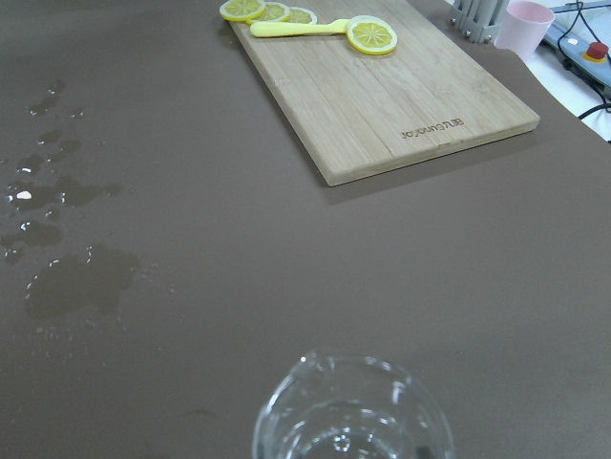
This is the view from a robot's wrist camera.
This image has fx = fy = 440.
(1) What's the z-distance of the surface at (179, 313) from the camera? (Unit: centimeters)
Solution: around 31.2 centimeters
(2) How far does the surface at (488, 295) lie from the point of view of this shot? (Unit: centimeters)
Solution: around 33.6 centimeters
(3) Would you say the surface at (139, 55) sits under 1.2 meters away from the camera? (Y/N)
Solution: Y
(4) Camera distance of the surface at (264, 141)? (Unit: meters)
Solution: around 0.432 meters
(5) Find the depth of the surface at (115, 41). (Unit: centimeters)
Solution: around 53.0 centimeters
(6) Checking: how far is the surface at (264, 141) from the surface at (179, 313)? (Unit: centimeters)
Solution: around 19.5 centimeters
